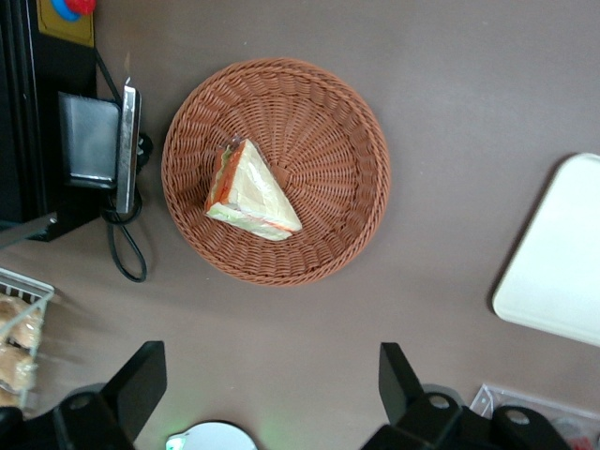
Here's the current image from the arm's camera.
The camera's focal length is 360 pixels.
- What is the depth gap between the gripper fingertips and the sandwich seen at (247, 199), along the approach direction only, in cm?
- Roughly 26.4 cm.
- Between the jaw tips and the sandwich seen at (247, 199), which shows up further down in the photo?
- The jaw tips.
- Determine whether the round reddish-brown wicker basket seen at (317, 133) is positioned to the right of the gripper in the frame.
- Yes.
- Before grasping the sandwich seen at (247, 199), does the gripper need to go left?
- Yes.
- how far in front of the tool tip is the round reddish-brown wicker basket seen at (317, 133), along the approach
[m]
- Roughly 0.341 m.
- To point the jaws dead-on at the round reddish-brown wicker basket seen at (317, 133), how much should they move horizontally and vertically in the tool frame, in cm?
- 3.4 cm right, 12.5 cm up.
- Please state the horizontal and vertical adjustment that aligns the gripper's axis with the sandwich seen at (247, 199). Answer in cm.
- 5.0 cm left, 4.5 cm up.
